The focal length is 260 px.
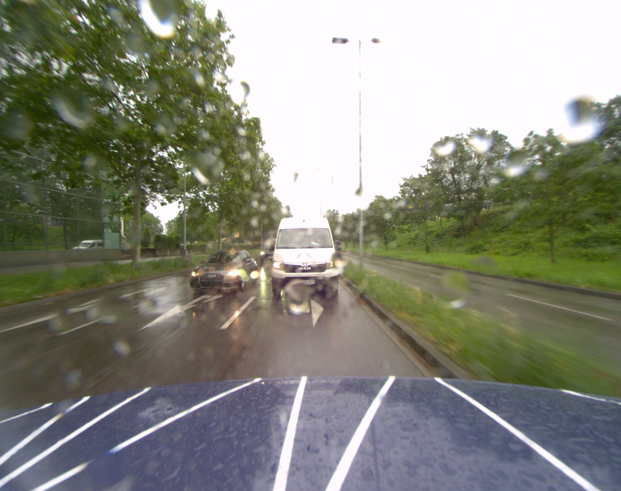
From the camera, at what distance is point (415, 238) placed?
4668 centimetres

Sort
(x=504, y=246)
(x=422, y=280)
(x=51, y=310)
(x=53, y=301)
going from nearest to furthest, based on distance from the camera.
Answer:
(x=51, y=310)
(x=53, y=301)
(x=422, y=280)
(x=504, y=246)

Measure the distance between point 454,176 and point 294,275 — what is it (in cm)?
3204

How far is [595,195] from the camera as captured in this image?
12.3 metres

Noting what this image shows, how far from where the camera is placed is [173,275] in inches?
579

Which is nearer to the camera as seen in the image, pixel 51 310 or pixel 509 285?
pixel 51 310

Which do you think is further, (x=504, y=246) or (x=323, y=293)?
(x=504, y=246)

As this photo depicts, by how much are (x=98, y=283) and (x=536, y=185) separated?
21.3 metres

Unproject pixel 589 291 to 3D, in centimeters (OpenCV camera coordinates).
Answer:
(955, 158, 915)

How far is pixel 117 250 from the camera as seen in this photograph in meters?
25.3

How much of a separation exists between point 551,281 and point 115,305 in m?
16.0

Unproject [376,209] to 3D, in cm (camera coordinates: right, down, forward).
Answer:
(1150, -616, 4543)

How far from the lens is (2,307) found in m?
6.62

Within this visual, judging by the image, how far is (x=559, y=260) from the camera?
1639 cm

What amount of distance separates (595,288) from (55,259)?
3033 centimetres

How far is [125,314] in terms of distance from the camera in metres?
6.54

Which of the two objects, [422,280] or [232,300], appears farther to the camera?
[422,280]

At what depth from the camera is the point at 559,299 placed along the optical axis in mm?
10145

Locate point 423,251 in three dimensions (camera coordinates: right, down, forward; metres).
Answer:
(15.39, 0.78, 35.91)

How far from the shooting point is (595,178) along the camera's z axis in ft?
47.9

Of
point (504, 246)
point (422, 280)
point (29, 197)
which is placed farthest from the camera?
point (29, 197)

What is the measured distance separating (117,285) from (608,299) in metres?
17.4

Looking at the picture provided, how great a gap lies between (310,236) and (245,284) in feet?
9.54
